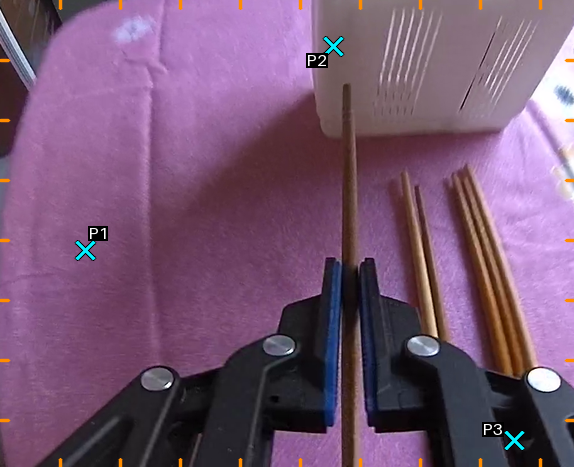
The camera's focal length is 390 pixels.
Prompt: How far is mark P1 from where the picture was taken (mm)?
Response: 211 mm.

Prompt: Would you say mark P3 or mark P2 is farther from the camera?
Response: Mark P2.

